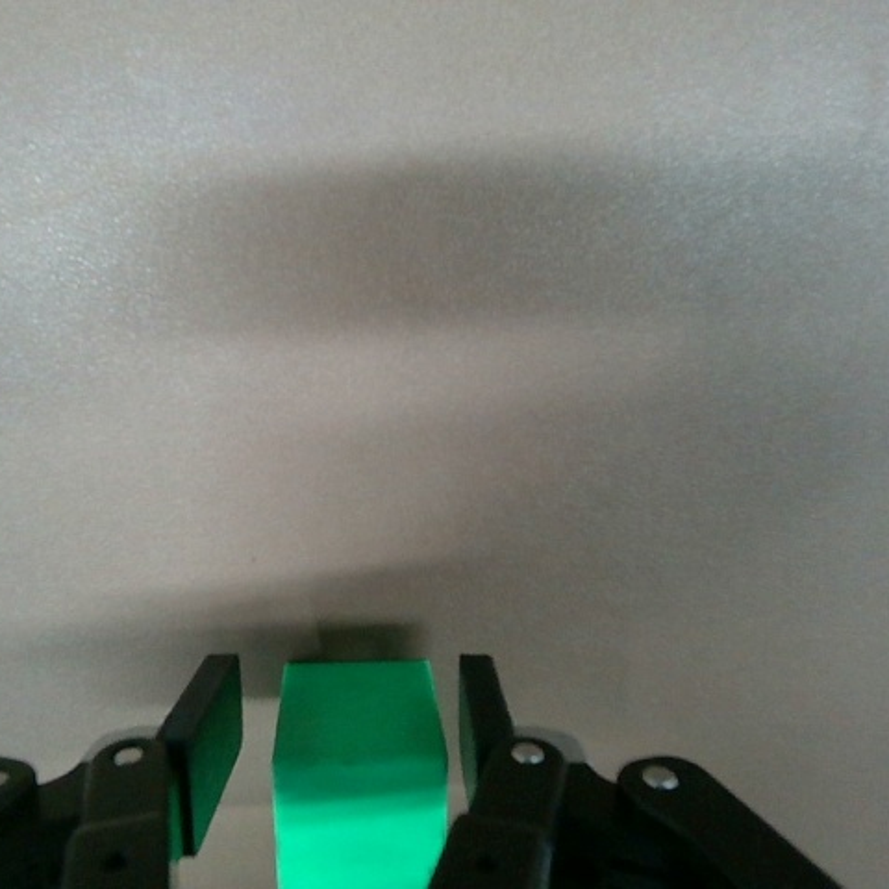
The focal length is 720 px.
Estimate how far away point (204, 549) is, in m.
0.16
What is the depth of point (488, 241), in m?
0.14
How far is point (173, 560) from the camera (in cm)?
15.8
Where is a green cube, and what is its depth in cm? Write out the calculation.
Pixel: (360, 760)
Edge pixels: (275, 775), (445, 775)
Span in pixels = 445 - 275 = 170 px
Actual span ~ 3.3 cm
Depth = focal length * actual span / span in pixels = 720 * 3.3 / 170 = 14.0 cm
